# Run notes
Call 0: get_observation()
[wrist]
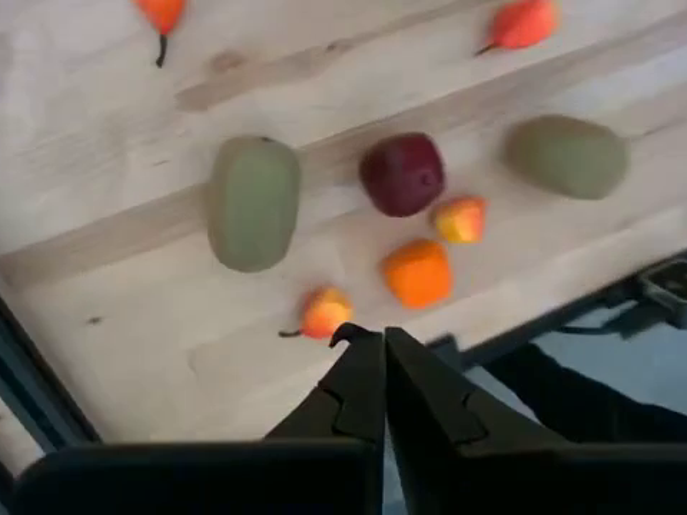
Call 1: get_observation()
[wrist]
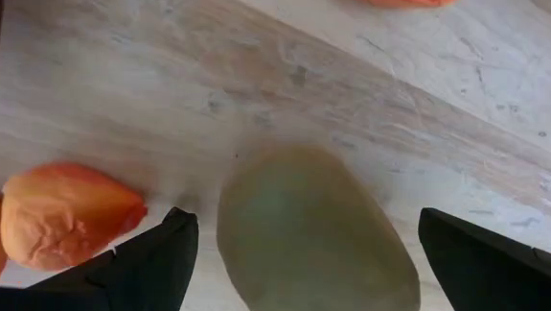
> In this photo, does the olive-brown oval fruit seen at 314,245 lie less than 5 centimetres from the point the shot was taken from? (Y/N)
N.
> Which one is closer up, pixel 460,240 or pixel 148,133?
Pixel 460,240.
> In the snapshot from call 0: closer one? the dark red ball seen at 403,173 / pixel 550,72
The dark red ball seen at 403,173.
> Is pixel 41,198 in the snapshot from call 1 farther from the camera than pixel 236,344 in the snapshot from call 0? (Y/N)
N.
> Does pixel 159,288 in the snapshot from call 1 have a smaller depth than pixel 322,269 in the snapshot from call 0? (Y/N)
Y.
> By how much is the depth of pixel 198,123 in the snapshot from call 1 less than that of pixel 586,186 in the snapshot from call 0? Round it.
18 centimetres.
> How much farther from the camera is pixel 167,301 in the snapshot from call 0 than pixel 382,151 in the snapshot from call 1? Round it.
17 centimetres.
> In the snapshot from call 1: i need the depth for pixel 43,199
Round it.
Approx. 8 centimetres.
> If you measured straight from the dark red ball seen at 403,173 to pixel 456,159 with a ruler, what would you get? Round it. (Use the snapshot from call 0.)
Approx. 8 centimetres.
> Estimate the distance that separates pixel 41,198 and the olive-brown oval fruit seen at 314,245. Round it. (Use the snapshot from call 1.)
Approx. 7 centimetres.
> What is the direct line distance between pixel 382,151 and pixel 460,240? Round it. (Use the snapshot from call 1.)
Approx. 4 centimetres.
